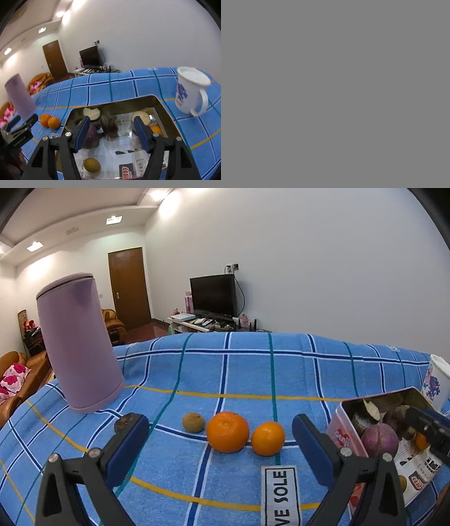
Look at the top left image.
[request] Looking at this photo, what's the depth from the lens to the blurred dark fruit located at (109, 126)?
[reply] ~15.7 centimeters
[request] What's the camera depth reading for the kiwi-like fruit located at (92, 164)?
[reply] ~9.7 centimeters
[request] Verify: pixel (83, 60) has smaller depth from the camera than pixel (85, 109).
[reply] nope
